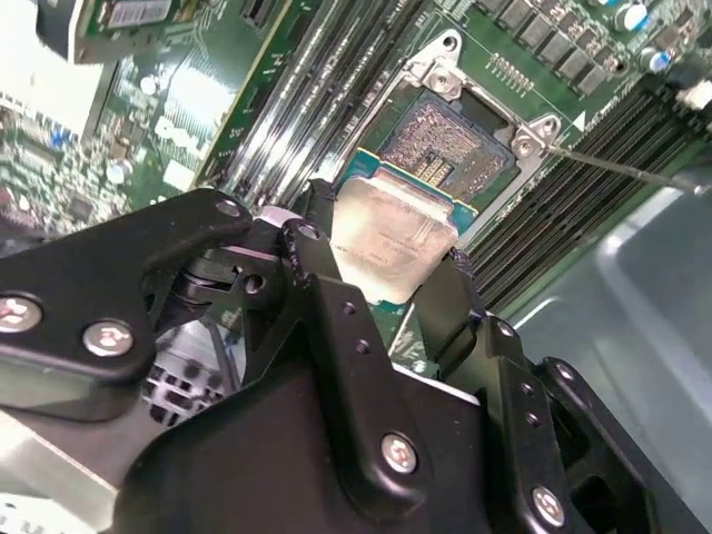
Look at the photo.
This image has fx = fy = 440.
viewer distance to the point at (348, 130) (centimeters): 19
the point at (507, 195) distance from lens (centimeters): 20
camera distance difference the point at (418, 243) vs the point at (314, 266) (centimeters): 5
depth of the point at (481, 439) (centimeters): 8
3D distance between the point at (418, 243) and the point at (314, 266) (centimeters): 5
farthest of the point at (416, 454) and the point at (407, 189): point at (407, 189)
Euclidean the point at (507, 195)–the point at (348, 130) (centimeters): 8
